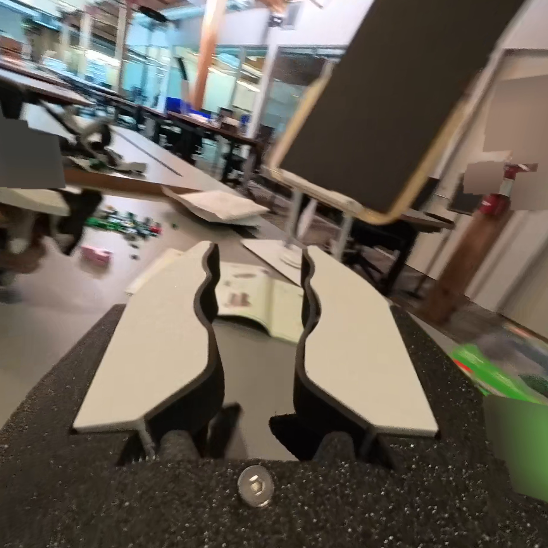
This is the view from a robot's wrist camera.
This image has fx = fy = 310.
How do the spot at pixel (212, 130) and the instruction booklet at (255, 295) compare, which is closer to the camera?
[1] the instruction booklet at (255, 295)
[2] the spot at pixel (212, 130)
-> 1
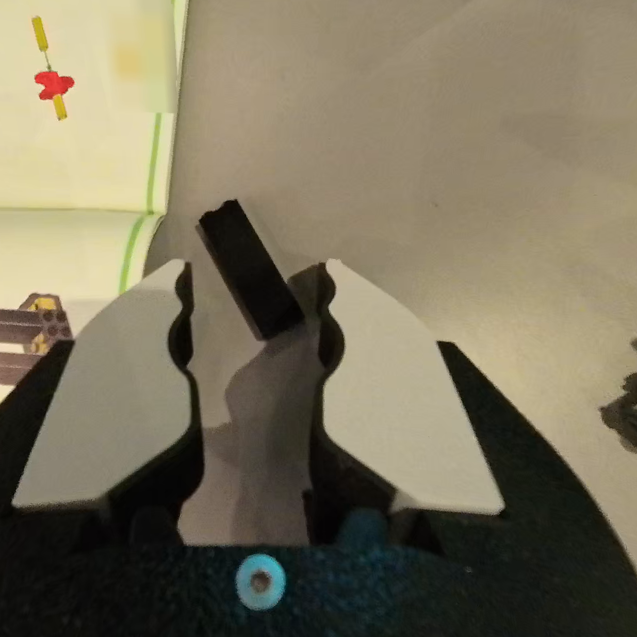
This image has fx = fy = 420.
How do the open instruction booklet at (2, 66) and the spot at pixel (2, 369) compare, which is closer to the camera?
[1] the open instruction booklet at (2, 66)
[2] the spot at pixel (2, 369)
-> 2
